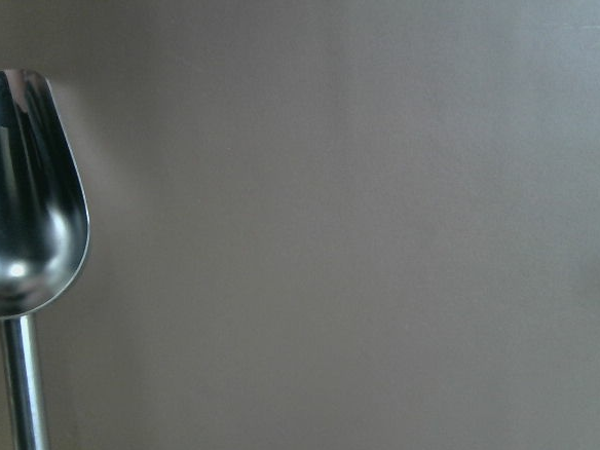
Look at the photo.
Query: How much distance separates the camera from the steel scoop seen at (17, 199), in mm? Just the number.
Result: 274
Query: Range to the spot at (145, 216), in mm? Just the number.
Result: 304
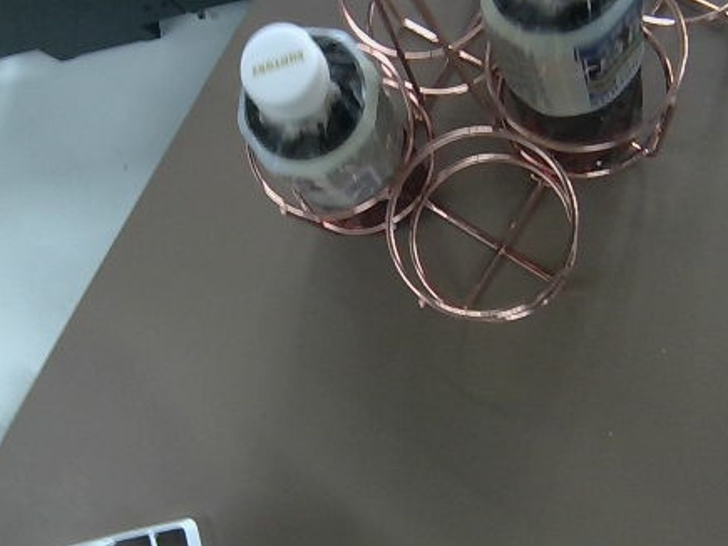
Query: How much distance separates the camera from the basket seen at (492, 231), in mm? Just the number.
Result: 456
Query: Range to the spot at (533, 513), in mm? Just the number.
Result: 437
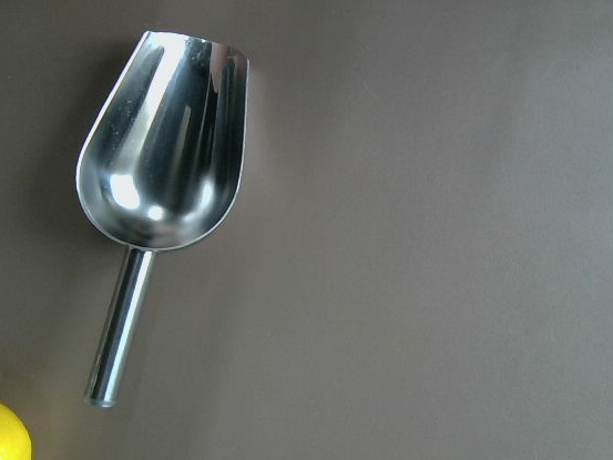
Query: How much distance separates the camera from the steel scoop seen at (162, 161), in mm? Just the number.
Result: 328
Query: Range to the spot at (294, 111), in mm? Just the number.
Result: 347
